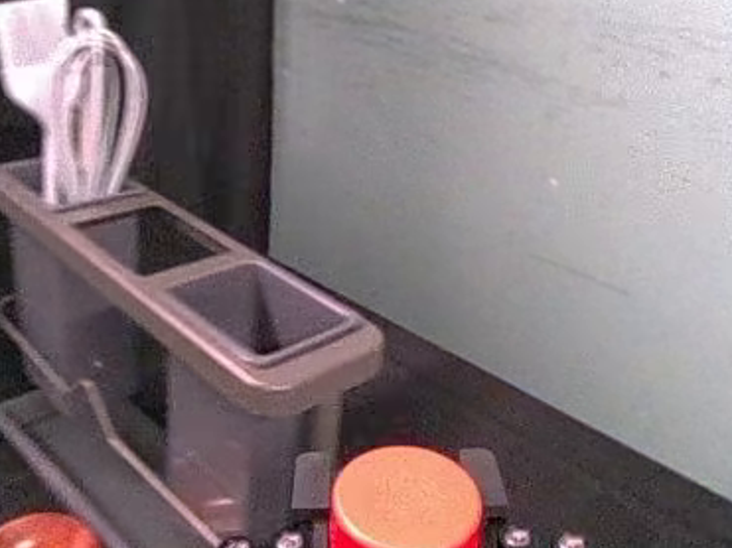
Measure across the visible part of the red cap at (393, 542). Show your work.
Physical span ~ 2.5 cm
Endpoints: (330, 542), (482, 542)
Span in the image = 482 - 330 = 152 px
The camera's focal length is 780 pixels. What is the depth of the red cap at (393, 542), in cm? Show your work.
Distance from the camera = focal length * physical span / span in the image = 780 * 2.5 / 152 = 12.8 cm
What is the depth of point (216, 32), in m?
1.001
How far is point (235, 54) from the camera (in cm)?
100.6
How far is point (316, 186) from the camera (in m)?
1.050
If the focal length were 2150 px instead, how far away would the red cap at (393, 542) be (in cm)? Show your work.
Distance from the camera = focal length * physical span / span in the image = 2150 * 2.5 / 152 = 35.4 cm
